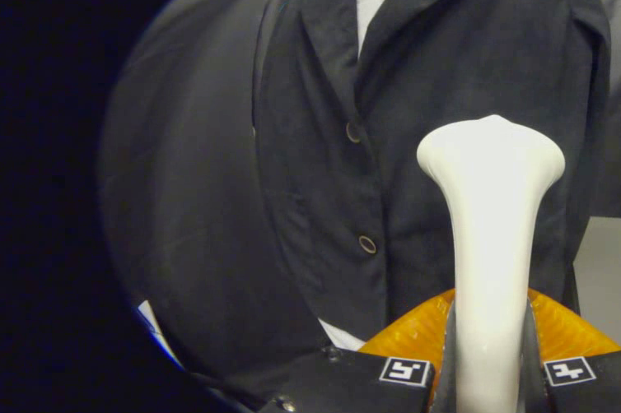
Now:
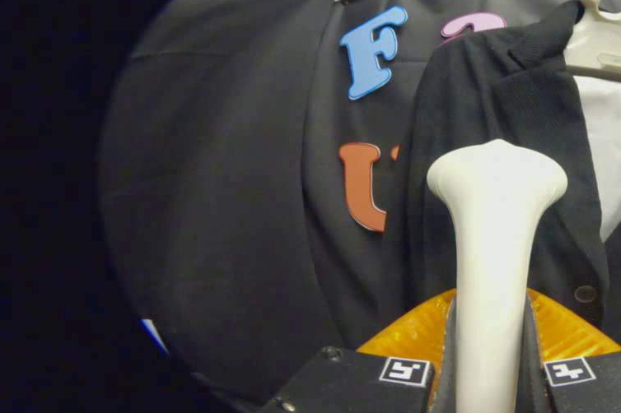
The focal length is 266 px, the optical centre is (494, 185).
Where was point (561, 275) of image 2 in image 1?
[325, 109]
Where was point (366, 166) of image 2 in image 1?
hidden
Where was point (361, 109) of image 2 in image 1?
hidden
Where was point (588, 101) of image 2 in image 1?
out of view
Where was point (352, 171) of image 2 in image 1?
hidden
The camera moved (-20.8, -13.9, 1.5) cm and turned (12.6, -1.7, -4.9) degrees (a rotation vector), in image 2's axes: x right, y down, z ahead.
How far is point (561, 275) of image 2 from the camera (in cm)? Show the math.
In image 1: (325, 109)
Lens distortion: too large to triangulate
Depth ≈ 21.2 cm
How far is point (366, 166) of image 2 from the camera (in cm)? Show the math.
In image 1: hidden, so can't triangulate
Depth ≈ 70.4 cm
